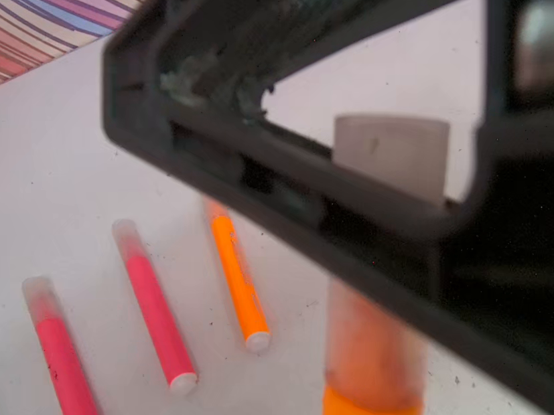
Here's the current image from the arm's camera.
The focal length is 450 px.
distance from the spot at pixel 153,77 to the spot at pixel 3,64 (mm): 540
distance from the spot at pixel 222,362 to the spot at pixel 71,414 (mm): 82
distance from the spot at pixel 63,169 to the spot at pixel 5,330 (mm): 136
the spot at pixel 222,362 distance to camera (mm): 278
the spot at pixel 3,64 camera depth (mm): 534
